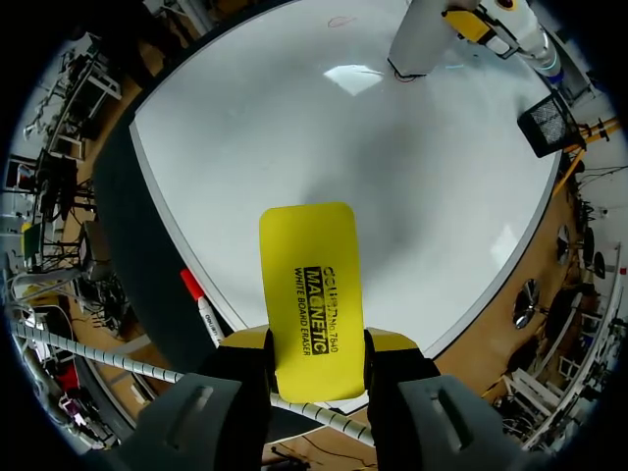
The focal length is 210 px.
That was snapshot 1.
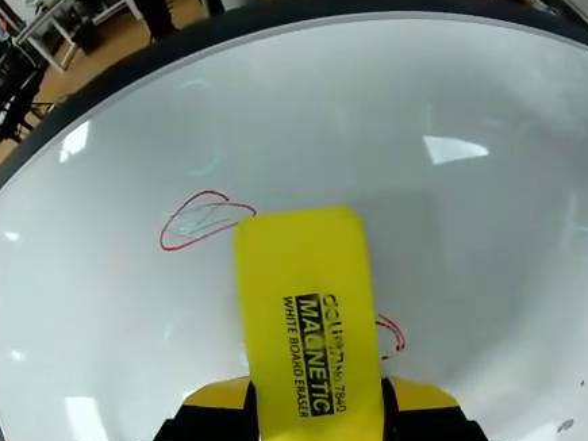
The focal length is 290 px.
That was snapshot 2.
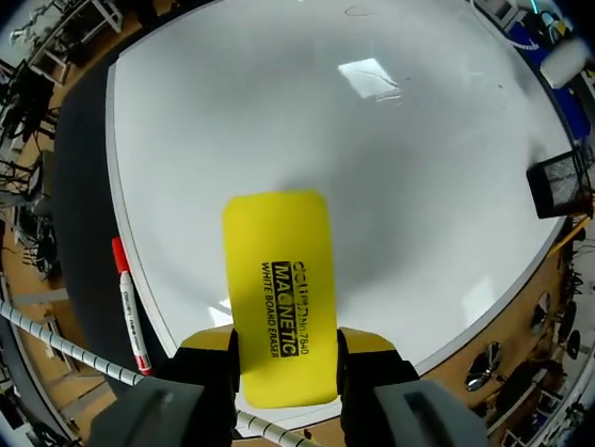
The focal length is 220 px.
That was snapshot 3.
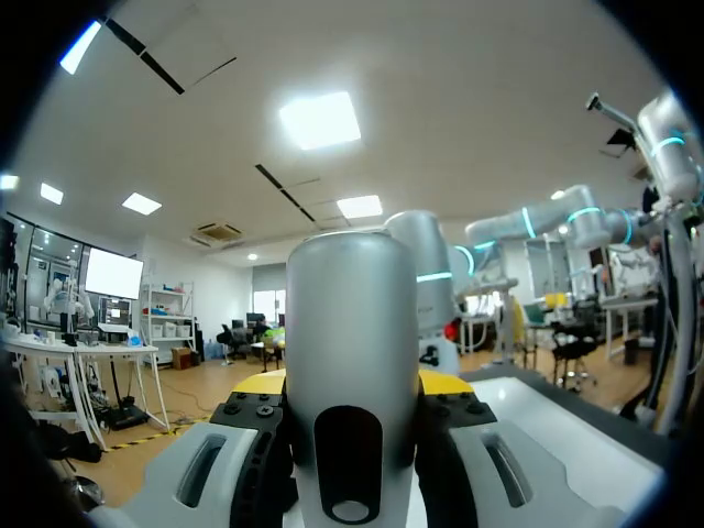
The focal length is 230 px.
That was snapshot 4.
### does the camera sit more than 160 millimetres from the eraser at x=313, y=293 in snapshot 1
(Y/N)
N.

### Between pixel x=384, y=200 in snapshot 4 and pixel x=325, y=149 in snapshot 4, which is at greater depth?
Pixel x=384, y=200 in snapshot 4.

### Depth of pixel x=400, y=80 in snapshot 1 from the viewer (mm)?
183 millimetres.

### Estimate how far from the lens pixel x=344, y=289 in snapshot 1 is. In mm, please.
98 millimetres.

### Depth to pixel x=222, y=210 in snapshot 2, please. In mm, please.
149 millimetres.

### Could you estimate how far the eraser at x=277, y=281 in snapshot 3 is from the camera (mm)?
95 millimetres.

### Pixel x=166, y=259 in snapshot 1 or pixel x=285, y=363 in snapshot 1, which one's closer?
Pixel x=285, y=363 in snapshot 1.

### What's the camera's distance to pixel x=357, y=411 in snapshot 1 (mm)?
190 millimetres.

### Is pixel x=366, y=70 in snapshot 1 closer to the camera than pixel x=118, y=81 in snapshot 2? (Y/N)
Y.

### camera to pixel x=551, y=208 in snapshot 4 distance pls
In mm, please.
511 millimetres.

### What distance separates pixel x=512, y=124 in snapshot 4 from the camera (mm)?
1604 millimetres.

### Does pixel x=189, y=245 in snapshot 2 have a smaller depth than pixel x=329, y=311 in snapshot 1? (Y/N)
N.

